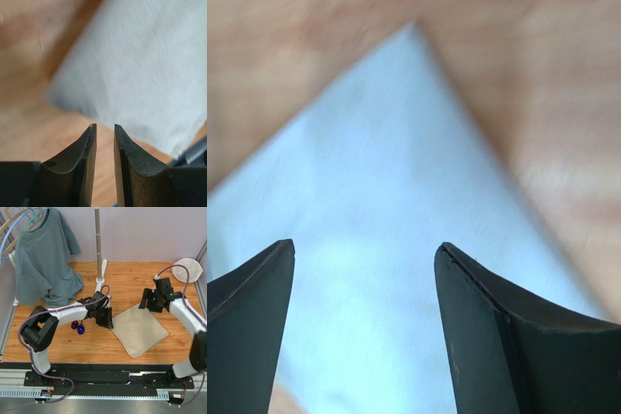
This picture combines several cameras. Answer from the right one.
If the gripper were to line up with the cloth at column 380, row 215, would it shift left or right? right
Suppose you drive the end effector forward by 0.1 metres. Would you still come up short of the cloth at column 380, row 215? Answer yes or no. no
